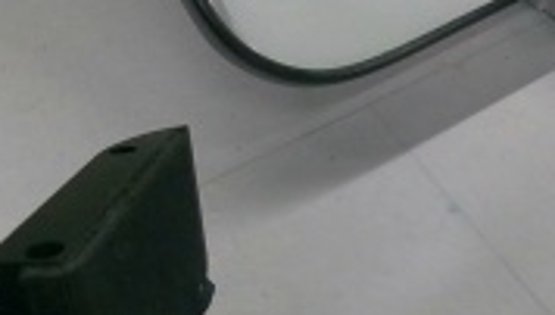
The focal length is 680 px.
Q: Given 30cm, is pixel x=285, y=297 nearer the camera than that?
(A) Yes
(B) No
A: (A)
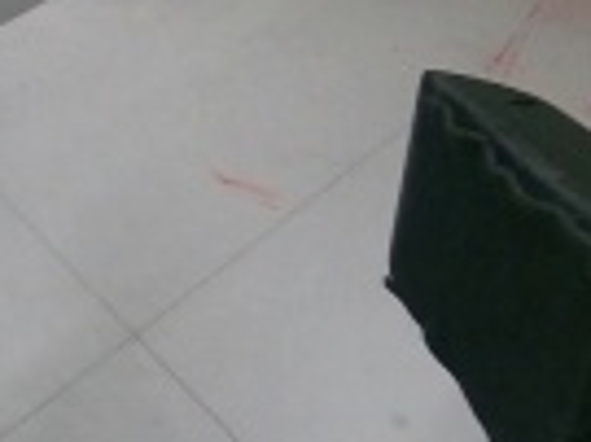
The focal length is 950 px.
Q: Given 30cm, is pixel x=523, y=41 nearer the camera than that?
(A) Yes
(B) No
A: (A)
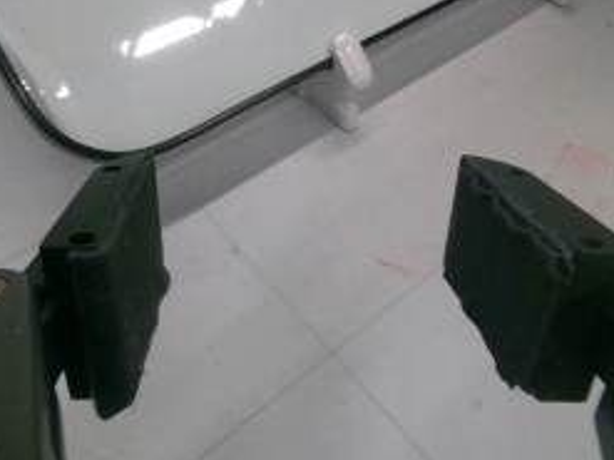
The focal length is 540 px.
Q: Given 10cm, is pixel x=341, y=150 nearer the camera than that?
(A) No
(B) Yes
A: (A)
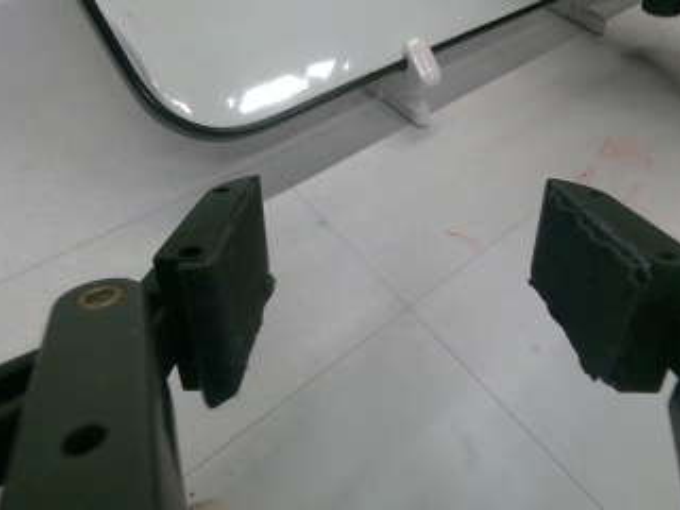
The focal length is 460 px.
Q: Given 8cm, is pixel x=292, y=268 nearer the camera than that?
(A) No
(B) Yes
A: (A)
